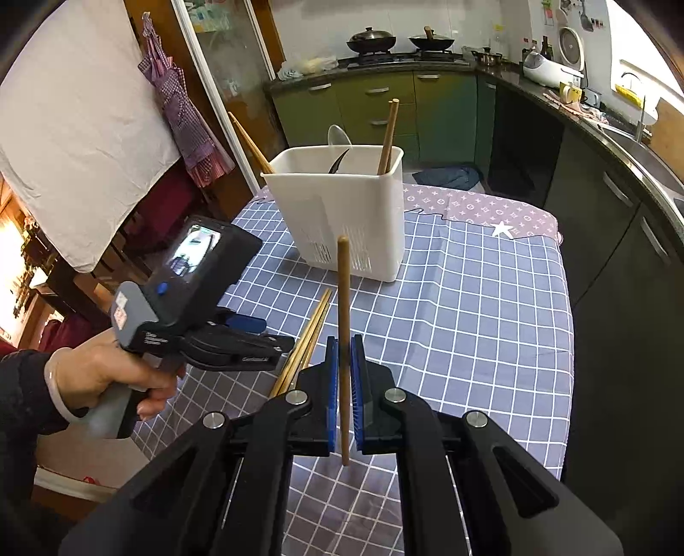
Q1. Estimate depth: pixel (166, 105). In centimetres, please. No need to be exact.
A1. 79 centimetres

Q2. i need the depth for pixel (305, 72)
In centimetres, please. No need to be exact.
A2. 135 centimetres

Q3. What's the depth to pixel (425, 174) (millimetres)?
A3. 1695 millimetres

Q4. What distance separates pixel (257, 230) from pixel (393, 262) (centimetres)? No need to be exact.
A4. 28 centimetres

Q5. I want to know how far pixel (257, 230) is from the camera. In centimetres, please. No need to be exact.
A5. 47 centimetres

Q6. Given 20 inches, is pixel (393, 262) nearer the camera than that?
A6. yes

